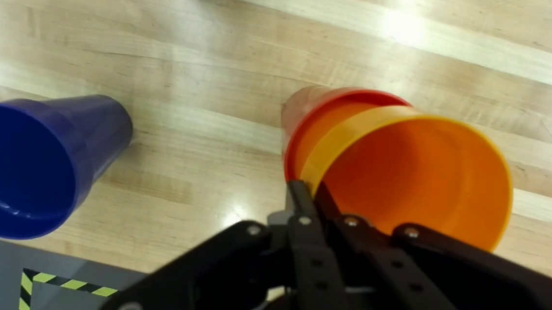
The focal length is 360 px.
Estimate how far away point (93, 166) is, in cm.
24.7
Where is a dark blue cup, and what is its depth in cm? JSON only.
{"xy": [6, 168], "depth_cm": 26.3}
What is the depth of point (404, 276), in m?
0.091
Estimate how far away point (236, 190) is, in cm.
38.1
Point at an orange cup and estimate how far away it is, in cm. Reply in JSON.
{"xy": [419, 173], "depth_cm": 20.6}
